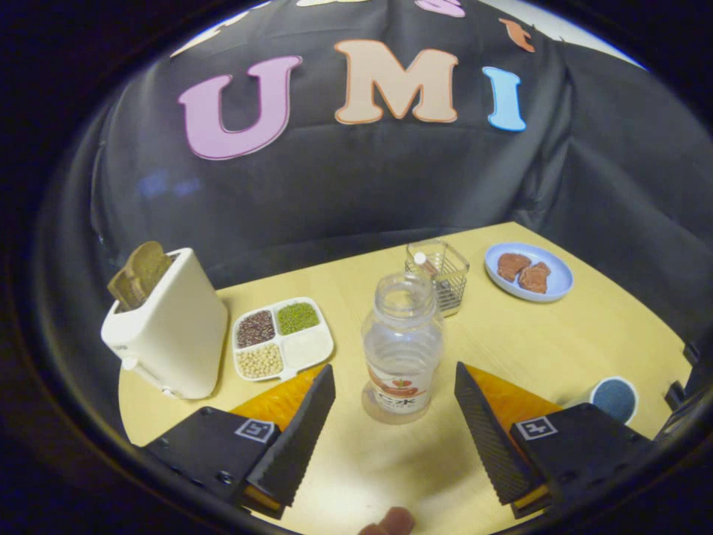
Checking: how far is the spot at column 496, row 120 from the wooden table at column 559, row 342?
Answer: Roughly 72.1 centimeters
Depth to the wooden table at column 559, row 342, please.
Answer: Roughly 26.6 centimeters
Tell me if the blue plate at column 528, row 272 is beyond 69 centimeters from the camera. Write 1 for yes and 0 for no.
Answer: 0
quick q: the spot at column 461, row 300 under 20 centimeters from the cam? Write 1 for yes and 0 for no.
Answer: 0
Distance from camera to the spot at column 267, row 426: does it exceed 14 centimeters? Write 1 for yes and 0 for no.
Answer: 0
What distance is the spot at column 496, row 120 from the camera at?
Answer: Roughly 52.0 centimeters
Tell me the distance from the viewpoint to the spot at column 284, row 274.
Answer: Roughly 49.8 centimeters
